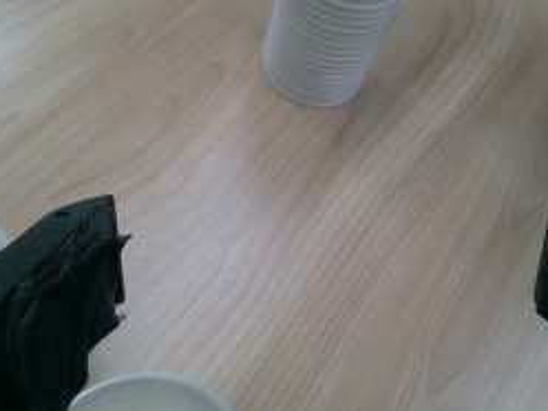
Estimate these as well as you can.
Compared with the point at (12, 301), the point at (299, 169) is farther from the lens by 237 mm.
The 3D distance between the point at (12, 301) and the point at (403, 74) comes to 338 mm.
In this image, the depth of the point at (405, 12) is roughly 390 mm.
